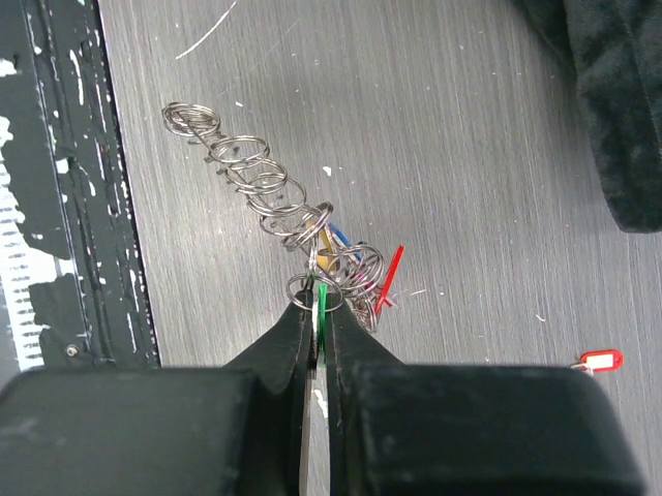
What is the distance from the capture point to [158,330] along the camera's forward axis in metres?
0.398

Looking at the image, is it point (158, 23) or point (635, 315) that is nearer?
point (158, 23)

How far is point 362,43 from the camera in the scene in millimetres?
400

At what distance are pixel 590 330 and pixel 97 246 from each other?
1.696ft

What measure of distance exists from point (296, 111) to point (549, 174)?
271 millimetres

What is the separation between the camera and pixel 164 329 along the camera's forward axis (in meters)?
0.399

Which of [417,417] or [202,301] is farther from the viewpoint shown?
[202,301]

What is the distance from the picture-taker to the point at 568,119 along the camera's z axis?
422 millimetres

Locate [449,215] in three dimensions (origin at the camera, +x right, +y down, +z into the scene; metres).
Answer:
(0.127, -0.038, 0.417)

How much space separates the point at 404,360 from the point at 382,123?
243 millimetres

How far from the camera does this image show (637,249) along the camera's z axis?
43.6 cm

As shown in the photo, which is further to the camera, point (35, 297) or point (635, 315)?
point (635, 315)

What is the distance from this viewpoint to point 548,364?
0.435 m

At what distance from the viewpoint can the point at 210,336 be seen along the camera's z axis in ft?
1.322

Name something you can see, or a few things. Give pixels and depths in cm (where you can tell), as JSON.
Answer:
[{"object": "green key", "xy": [323, 300], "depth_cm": 12.5}, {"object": "table", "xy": [464, 125], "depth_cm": 41.3}, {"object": "ring", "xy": [259, 187]}]

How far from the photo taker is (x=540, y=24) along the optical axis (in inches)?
14.71

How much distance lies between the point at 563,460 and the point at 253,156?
0.390 metres

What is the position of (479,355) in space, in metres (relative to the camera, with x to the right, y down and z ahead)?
(0.163, 0.109, 0.428)
